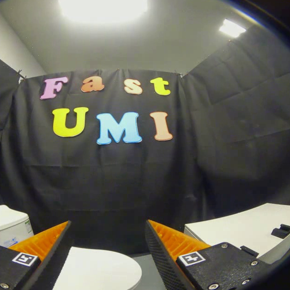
the spot at pixel (7, 72) depth estimate = 84.9 cm
the spot at pixel (28, 152) depth value = 92.2 cm
viewer distance to the spot at pixel (79, 223) = 92.8 cm
the spot at pixel (188, 119) depth (from camera) = 129.8 cm
the spot at pixel (220, 88) z-depth = 108.0 cm
line length the spot at pixel (28, 152) to the spot at pixel (79, 223) = 76.7 cm
depth to the spot at pixel (79, 92) = 120.0 cm
the spot at pixel (211, 210) distance to camera = 100.2 cm
